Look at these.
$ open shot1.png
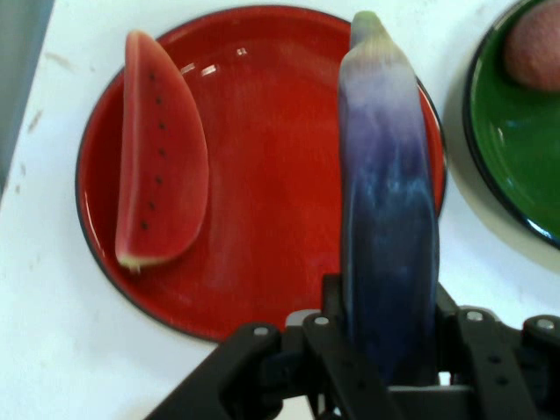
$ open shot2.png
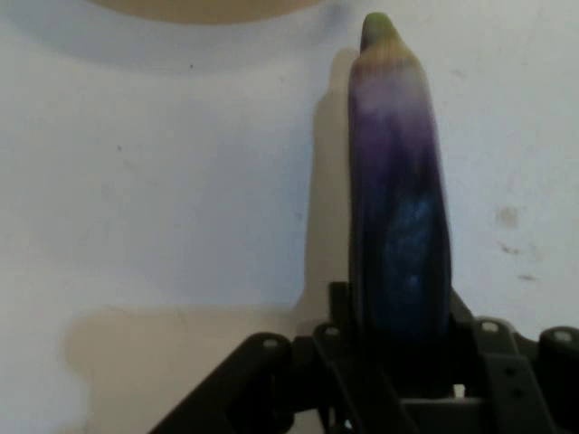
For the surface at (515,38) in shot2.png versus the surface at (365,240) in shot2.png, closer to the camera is the surface at (365,240) in shot2.png.
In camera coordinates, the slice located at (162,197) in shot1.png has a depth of 12.8 inches.
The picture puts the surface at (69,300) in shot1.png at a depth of 14.6 inches.
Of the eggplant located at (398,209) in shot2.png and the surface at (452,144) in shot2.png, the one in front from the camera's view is the eggplant located at (398,209) in shot2.png.
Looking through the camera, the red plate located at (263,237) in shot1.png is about 14.6 inches away.
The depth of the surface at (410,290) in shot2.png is 5.7 inches.
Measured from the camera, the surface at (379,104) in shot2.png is 6.0 inches away.
